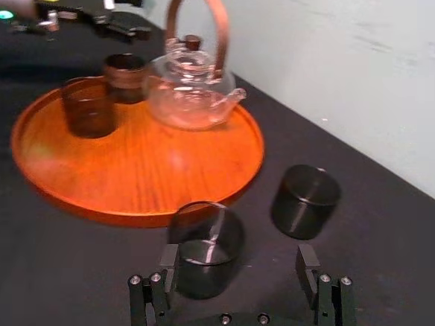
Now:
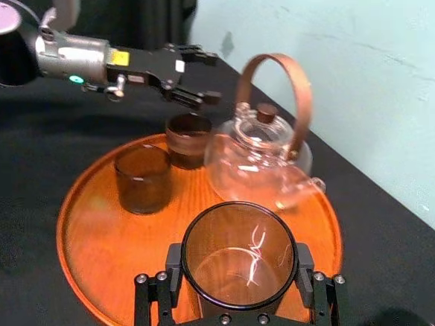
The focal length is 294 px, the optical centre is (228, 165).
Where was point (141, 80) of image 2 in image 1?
[73, 17]
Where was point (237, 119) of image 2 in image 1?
[168, 51]
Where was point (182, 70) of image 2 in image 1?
[111, 7]
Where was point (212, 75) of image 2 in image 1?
hidden
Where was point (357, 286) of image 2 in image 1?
[277, 170]
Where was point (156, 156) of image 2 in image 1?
[98, 88]
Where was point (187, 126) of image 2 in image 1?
[122, 66]
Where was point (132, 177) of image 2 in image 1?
[80, 100]
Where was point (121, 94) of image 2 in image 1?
[54, 28]
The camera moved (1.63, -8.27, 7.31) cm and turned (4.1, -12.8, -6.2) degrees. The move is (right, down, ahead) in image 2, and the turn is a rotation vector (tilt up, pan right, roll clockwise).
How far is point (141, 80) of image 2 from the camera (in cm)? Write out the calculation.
Same point in image 1: (73, 17)
Lens distortion: small
Without the rotation = (73, 17) rotated by (-4.1, 12.8, 6.2) degrees = (166, 42)
Parallax in y = 42 - 80 = -38 px
Pixels from centre = 42 - 165 = -123 px
Depth = (focal length * move down - pixels from centre * move ahead) / parallax = (294 * (-8.27) - (-123) * 7.31) / (-38) = (-2431.38 - (-899.13)) / (-38) = -1532.25 / (-38) = 40.3 cm
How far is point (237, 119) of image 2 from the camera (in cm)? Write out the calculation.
Same point in image 1: (168, 51)
Lens distortion: small
Without the rotation = (168, 51) rotated by (-4.1, 12.8, 6.2) degrees = (246, 74)
Parallax in y = 74 - 119 = -45 px
Pixels from centre = 74 - 165 = -91 px
Depth = (focal length * move down - pixels from centre * move ahead) / parallax = (294 * (-8.27) - (-91) * 7.31) / (-45) = (-2431.38 - (-665.21)) / (-45) = -1766.17 / (-45) = 39.2 cm
